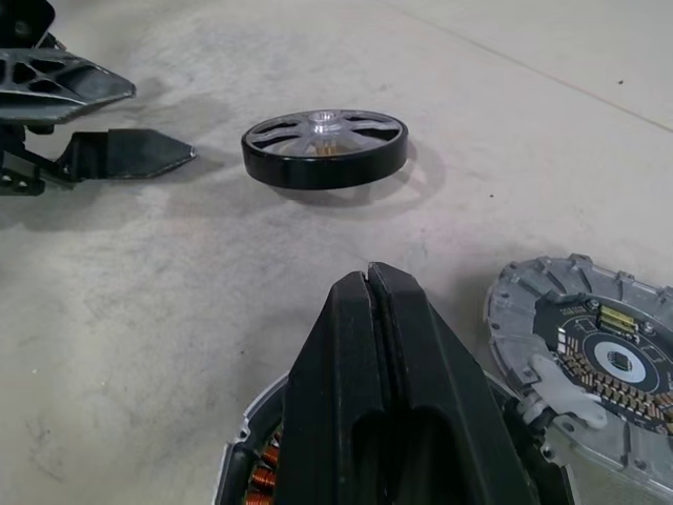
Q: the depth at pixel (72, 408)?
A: 6.2 inches.
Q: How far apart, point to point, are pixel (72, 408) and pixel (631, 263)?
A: 9.1 inches.
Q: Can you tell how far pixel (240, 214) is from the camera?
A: 8.6 inches.
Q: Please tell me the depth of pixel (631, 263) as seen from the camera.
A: 6.7 inches.
